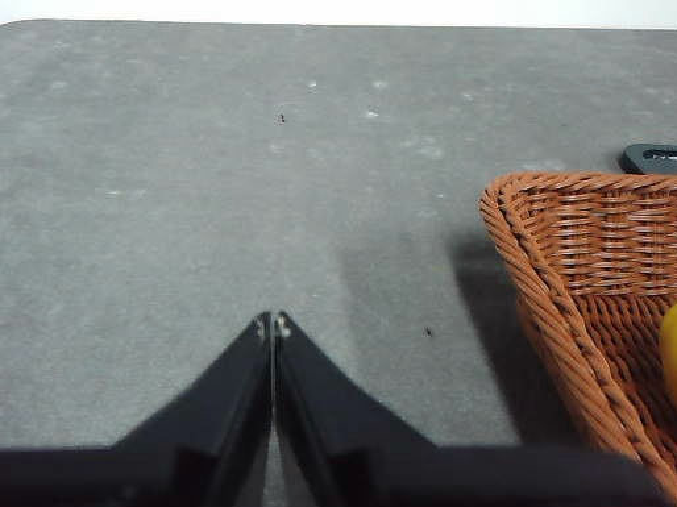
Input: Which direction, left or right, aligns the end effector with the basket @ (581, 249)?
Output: Right
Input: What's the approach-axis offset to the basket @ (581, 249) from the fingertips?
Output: Around 164 mm
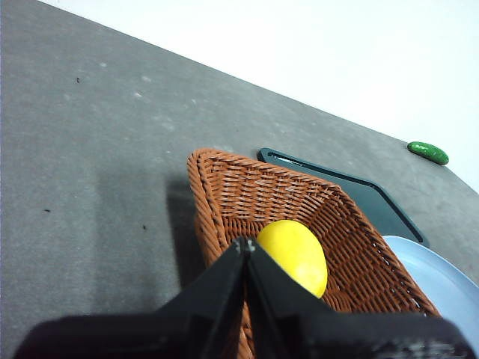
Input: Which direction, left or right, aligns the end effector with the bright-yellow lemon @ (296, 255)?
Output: Right
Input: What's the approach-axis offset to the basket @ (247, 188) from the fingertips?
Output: Around 202 mm
